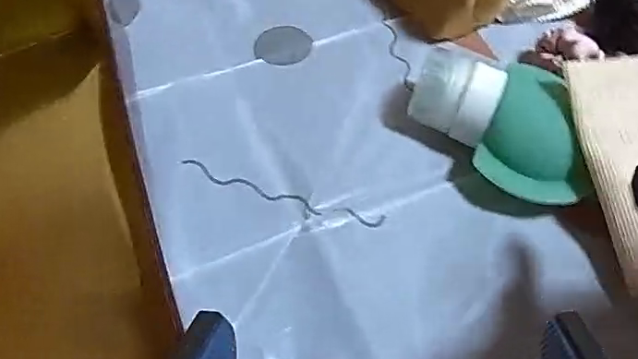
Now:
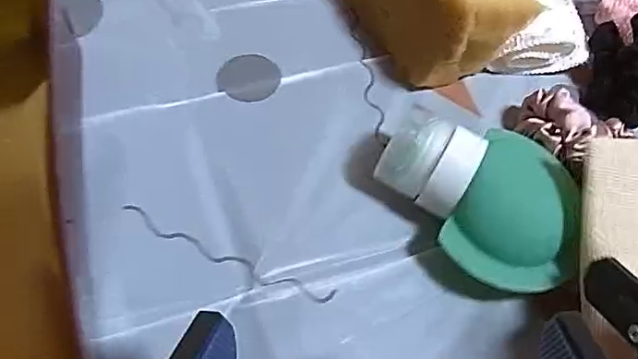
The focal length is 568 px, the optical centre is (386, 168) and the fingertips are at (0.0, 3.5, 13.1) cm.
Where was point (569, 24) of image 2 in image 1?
out of view
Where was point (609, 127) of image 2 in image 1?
[616, 57]
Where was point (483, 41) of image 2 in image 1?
out of view
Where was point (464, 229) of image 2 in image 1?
[496, 153]
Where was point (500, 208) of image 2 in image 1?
[525, 132]
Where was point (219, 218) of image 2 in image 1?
[271, 163]
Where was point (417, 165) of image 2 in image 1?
[445, 101]
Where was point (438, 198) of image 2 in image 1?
[467, 129]
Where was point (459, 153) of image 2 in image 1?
[481, 85]
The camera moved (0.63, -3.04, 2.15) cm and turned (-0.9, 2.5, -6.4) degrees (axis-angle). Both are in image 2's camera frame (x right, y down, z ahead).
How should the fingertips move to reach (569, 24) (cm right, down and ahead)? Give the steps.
Same point in image 1: out of view, so can't triangulate
Depth ≈ 28.2 cm
Right of the camera ≈ 9.6 cm
Down from the camera ≈ -7.6 cm
From the fingertips = (right, down, depth) − fingertips = (9.6, -7.6, 28.2) − (0.0, 3.5, 13.1) = (9.6, -11.1, 15.1) cm
Between the fingers? no
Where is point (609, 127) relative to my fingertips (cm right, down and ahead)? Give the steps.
Same point in image 1: (616, 57)
Lens distortion: too large to triangulate
Depth ≈ 26.4 cm
Right of the camera ≈ 11.0 cm
Down from the camera ≈ -2.0 cm
From the fingertips = (right, down, depth) − fingertips = (11.0, -2.0, 26.4) − (0.0, 3.5, 13.1) = (11.0, -5.5, 13.3) cm
Between the fingers? no
